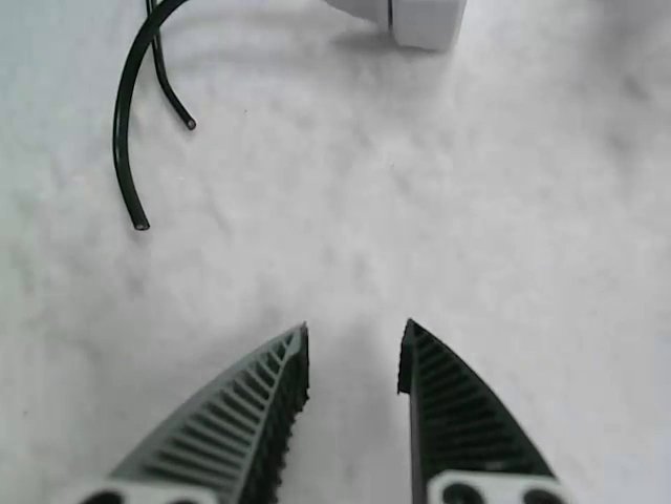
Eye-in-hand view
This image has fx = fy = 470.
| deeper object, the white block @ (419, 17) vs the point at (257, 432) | white block @ (419, 17) |
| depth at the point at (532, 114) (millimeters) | 144 |
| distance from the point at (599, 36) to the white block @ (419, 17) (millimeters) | 55 |
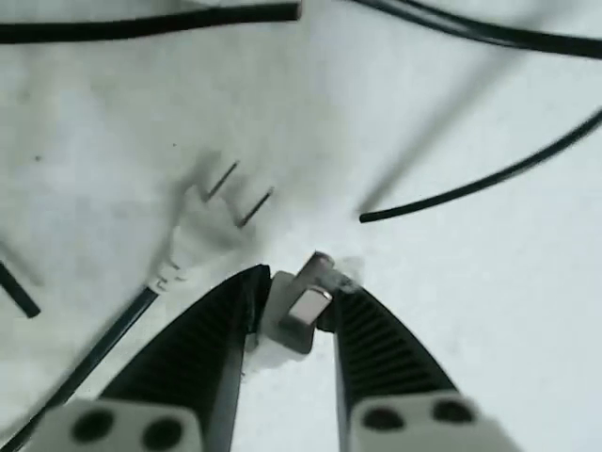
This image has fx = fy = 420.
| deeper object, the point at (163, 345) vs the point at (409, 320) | point at (409, 320) |
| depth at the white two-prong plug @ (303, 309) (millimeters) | 114 |
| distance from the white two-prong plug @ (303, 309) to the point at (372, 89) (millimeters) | 66 |
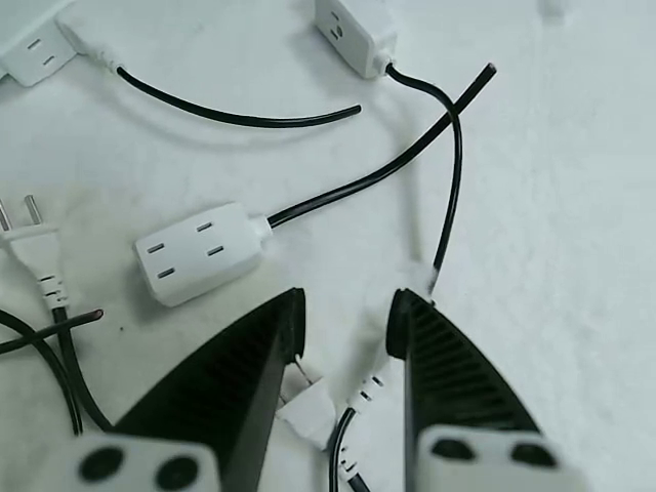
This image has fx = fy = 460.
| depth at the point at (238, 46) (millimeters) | 248 |
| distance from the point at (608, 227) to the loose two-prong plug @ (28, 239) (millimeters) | 259 |
